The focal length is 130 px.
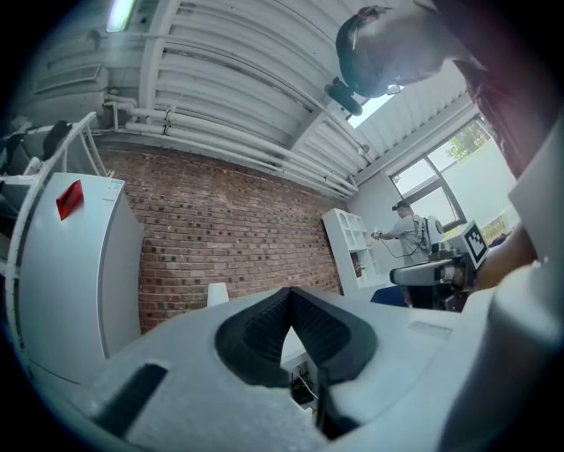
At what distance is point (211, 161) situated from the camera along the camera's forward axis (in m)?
1.378

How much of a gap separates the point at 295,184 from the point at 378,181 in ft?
5.930

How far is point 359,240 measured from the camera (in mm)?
1974

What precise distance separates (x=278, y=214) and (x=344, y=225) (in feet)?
3.150

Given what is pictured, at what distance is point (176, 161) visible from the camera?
3.671 feet

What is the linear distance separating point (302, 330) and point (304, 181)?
2235 mm

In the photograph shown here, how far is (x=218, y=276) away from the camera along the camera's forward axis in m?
0.973

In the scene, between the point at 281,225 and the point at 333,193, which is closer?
the point at 281,225

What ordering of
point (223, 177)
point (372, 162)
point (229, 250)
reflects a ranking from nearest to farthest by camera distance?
point (229, 250) → point (223, 177) → point (372, 162)

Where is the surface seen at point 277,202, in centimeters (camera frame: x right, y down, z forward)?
(-9.8, -28.8, 169.4)

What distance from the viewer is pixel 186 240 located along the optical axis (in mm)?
939

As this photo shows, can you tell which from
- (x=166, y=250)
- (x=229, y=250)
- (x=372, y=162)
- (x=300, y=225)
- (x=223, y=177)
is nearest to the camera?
(x=166, y=250)

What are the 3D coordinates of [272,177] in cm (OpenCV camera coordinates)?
(-17.5, -69.6, 186.1)

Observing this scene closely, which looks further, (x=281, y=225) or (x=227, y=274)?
(x=281, y=225)

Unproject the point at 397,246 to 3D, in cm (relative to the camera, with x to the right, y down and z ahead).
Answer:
(206.4, 39.9, 198.7)

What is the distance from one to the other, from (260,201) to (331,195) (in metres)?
1.750

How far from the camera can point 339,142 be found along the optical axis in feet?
6.163

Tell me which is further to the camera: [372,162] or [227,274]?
[372,162]

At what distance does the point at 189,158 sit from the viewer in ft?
4.020

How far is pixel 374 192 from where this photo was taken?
2425 millimetres

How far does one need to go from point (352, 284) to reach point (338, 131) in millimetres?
2194

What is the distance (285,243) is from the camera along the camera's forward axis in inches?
59.34

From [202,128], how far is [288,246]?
172.6 cm
